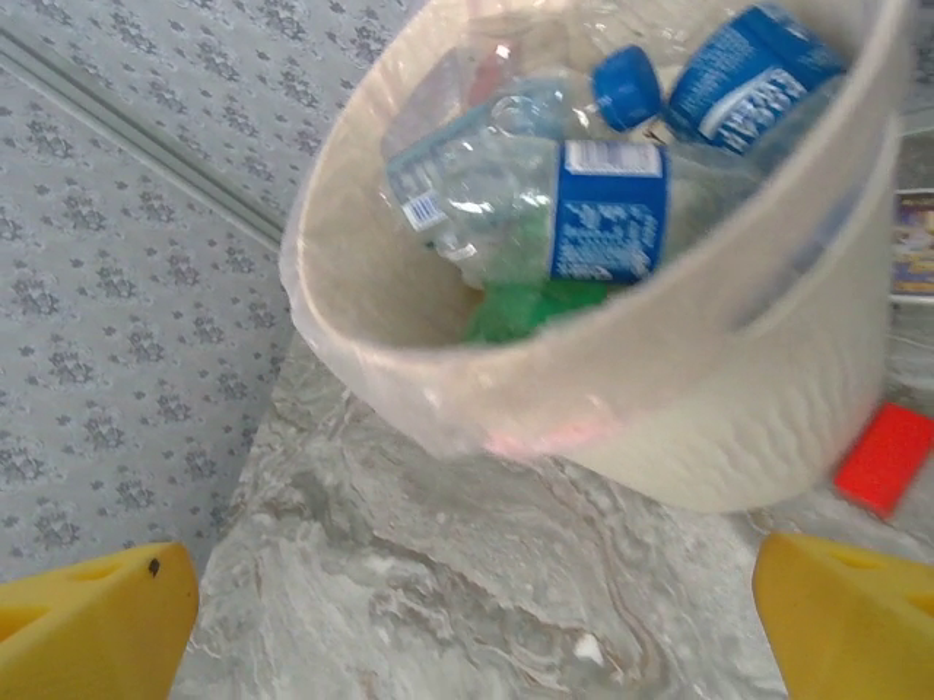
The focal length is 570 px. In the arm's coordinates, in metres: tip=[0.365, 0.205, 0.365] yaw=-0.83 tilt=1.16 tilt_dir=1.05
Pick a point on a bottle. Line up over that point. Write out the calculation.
Bottle: pixel (511, 203)
Going straight down, the gripper lands at: (824, 691)
Error right in the picture ≈ -0.030 m
Error up in the picture ≈ 0.185 m
Picture right, in the arm's axes = (cos(yaw), sin(yaw)) = (cos(-0.83), sin(-0.83)) = (0.675, -0.738)
Picture up, in the arm's axes = (-sin(yaw), cos(yaw)) = (0.738, 0.675)
Move = error right × picture right + error up × picture up = -0.030 × (0.675, -0.738) + 0.185 × (0.738, 0.675) = (0.116, 0.147) m
Goal = tip + move = (0.365, 0.205) + (0.116, 0.147) = (0.481, 0.352) m
Distance to move = √(0.116² + 0.147²) = 0.187 m
Lined up already (within 0.02 m)? 0.187 ≥ 0.02, so no
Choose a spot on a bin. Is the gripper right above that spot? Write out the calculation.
Bin: pixel (711, 400)
Going straight down, the gripper lands at: (824, 691)
Error right in the picture ≈ 0.023 m (measured parallel to the ground, though from here the point appears left of the landing spot)
Error up in the picture ≈ 0.082 m
Picture right, in the arm's axes = (cos(yaw), sin(yaw)) = (cos(-0.83), sin(-0.83)) = (0.675, -0.738)
Picture up, in the arm's axes = (-sin(yaw), cos(yaw)) = (0.738, 0.675)
Move = error right × picture right + error up × picture up = 0.023 × (0.675, -0.738) + 0.082 × (0.738, 0.675) = (0.076, 0.038) m
Goal = tip + move = (0.365, 0.205) + (0.076, 0.038) = (0.441, 0.243) m
Distance to move = √(0.076² + 0.038²) = 0.085 m
Lined up (within 0.02 m)? 0.085 ≥ 0.02, so no
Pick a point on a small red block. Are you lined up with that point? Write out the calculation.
Small red block: pixel (886, 458)
Going straight down, the gripper lands at: (824, 691)
Error right in the picture ≈ 0.076 m
Error up in the picture ≈ 0.110 m
Picture right, in the arm's axes = (cos(yaw), sin(yaw)) = (cos(-0.83), sin(-0.83)) = (0.675, -0.738)
Picture up, in the arm's axes = (-sin(yaw), cos(yaw)) = (0.738, 0.675)
Move = error right × picture right + error up × picture up = 0.076 × (0.675, -0.738) + 0.110 × (0.738, 0.675) = (0.132, 0.018) m
Goal = tip + move = (0.365, 0.205) + (0.132, 0.018) = (0.497, 0.223) m
Distance to move = √(0.132² + 0.018²) = 0.133 m
Lined up (within 0.02 m)? 0.133 ≥ 0.02, so no
